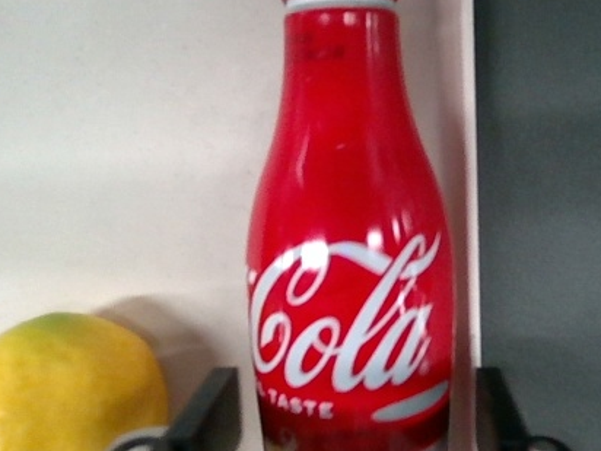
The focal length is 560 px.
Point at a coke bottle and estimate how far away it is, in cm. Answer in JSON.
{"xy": [350, 213], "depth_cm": 12.1}
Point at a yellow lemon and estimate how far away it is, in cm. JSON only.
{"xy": [44, 402], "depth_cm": 12.9}
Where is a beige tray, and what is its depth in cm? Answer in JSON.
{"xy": [88, 66], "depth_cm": 16.6}
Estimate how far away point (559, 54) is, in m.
0.17
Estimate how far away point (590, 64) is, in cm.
16.6
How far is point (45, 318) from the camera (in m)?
0.15
